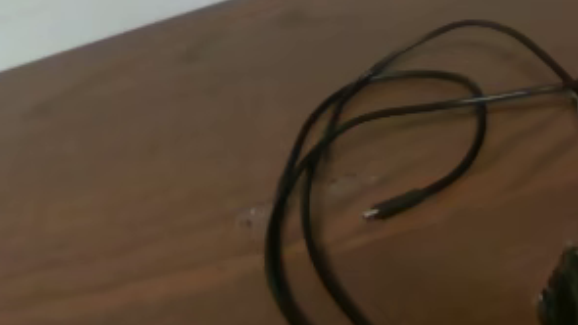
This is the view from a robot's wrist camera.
> Report the depth value at the surface at (x=455, y=134).
(A) 37.9 centimeters (B) 65.1 centimeters
(A)
> Which would the camera see as farther away: the surface at (x=435, y=26) or the surface at (x=539, y=216)?
(A) the surface at (x=539, y=216) (B) the surface at (x=435, y=26)
(B)
> In this picture, how far from the camera is the surface at (x=230, y=87)?
(A) 47.3 centimeters (B) 28.1 centimeters (C) 79.4 centimeters
(A)
> Say the depth of the surface at (x=192, y=16).
(A) 58.5 centimeters (B) 36.4 centimeters (C) 22.7 centimeters
(A)
> How far away from the viewer does the surface at (x=496, y=247) sit?
(A) 67.9 centimeters (B) 31.3 centimeters
(B)
> How long would a straight line from the surface at (x=192, y=16) to the surface at (x=496, y=247) be?
(A) 68.4 centimeters (B) 20.3 centimeters (C) 37.3 centimeters
(C)
> Estimate the camera's range to the surface at (x=87, y=263).
(A) 20.9 centimeters (B) 35.6 centimeters (C) 12.2 centimeters
(B)
